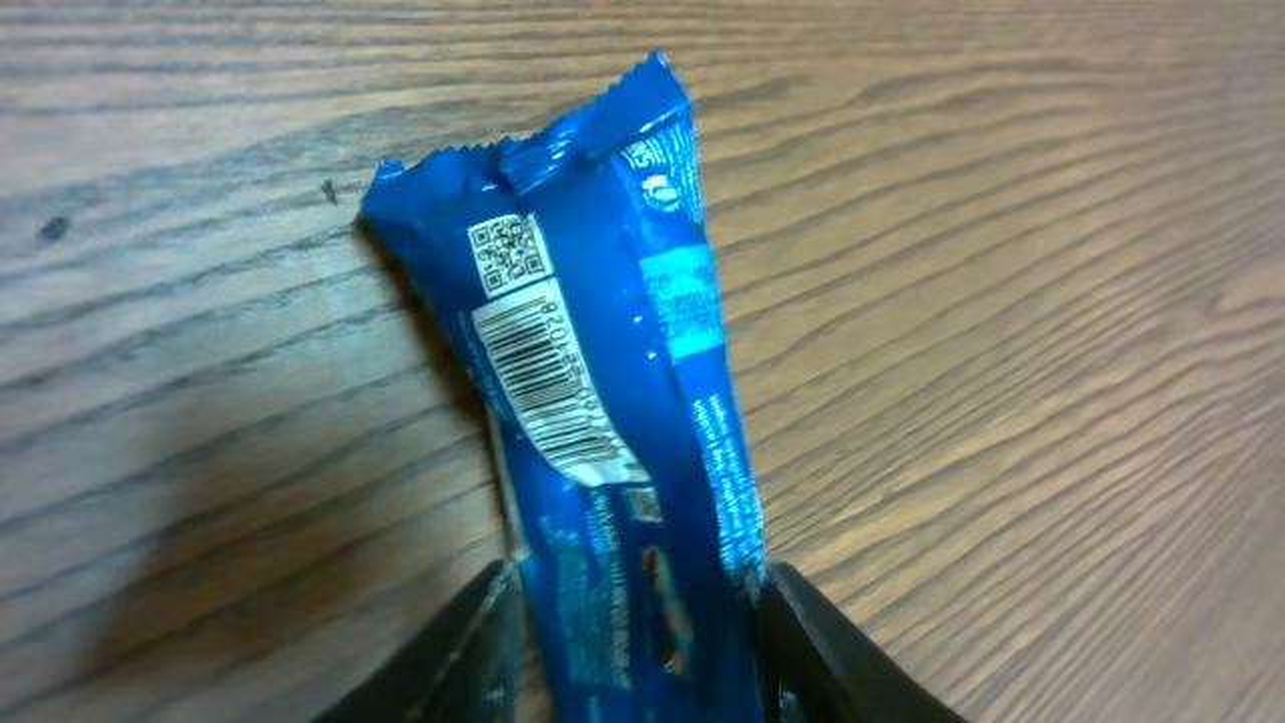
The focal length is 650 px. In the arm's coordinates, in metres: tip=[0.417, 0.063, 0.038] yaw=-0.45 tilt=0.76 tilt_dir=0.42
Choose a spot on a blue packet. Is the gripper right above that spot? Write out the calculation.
Blue packet: pixel (543, 227)
Spot straight below the gripper: (588, 578)
Offset right in the image ~ -0.013 m
Offset up in the image ~ 0.055 m
Image right, in the arm's axes = (cos(yaw), sin(yaw)) = (cos(-0.45), sin(-0.45)) = (0.900, -0.435)
Image up, in the arm's axes = (-sin(yaw), cos(yaw)) = (0.435, 0.900)
Move = offset right * image right + offset up * image up = -0.013 * (0.900, -0.435) + 0.055 * (0.435, 0.900) = (0.012, 0.055) m
Target = tip + move = (0.417, 0.063) + (0.012, 0.055) = (0.429, 0.118) m
Length of the move = sqrt(0.012**2 + 0.055**2) = 0.056 m
Lined up (within 0.02 m)? 0.056 >= 0.02, so no
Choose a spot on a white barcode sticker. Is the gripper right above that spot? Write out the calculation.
White barcode sticker: pixel (519, 322)
Spot straight below the gripper: (588, 578)
Offset right in the image ~ -0.014 m
Offset up in the image ~ 0.041 m
Image right, in the arm's axes = (cos(yaw), sin(yaw)) = (cos(-0.45), sin(-0.45)) = (0.900, -0.435)
Image up, in the arm's axes = (-sin(yaw), cos(yaw)) = (0.435, 0.900)
Move = offset right * image right + offset up * image up = -0.014 * (0.900, -0.435) + 0.041 * (0.435, 0.900) = (0.005, 0.043) m
Target = tip + move = (0.417, 0.063) + (0.005, 0.043) = (0.422, 0.106) m
Length of the move = sqrt(0.005**2 + 0.043**2) = 0.043 m
Lined up (within 0.02 m)? 0.043 >= 0.02, so no
